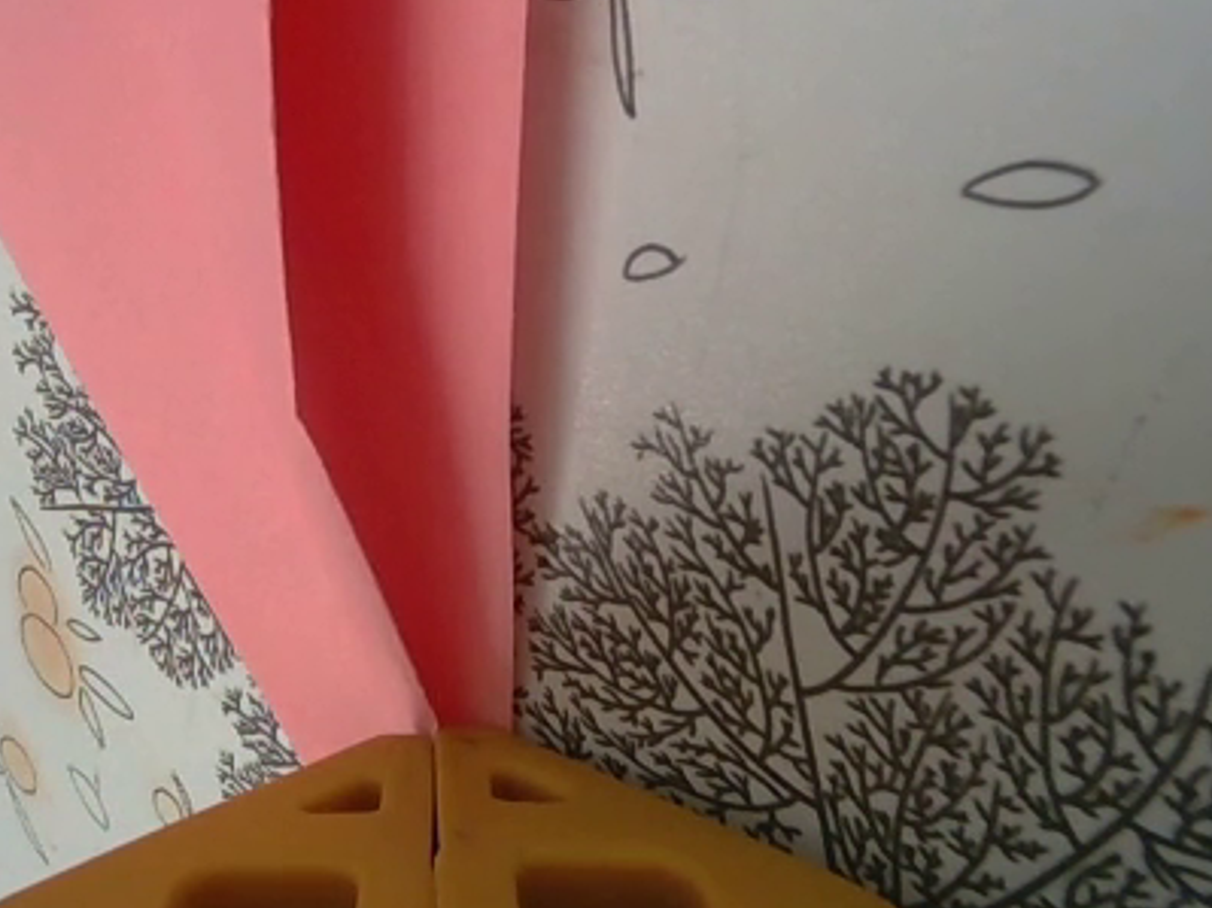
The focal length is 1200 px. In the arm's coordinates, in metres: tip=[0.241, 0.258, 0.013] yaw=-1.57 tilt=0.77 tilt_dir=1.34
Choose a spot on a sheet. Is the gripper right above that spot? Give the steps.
Sheet: pixel (126, 25)
Going straight down, the gripper lands at: (456, 780)
Error right in the image ≈ -0.032 m
Error up in the image ≈ 0.058 m
Image right, in the arm's axes = (cos(yaw), sin(yaw)) = (cos(-1.57), sin(-1.57)) = (0.001, -1.000)
Image up, in the arm's axes = (-sin(yaw), cos(yaw)) = (1.000, 0.001)
Move = error right × image right + error up × image up = -0.032 × (0.001, -1.000) + 0.058 × (1.000, 0.001) = (0.058, 0.032) m
Goal = tip + move = (0.241, 0.258) + (0.058, 0.032) = (0.299, 0.290) m
Length of the move = √(0.058² + 0.032²) = 0.066 m
Lined up (within 0.02 m)? 0.066 ≥ 0.02, so no
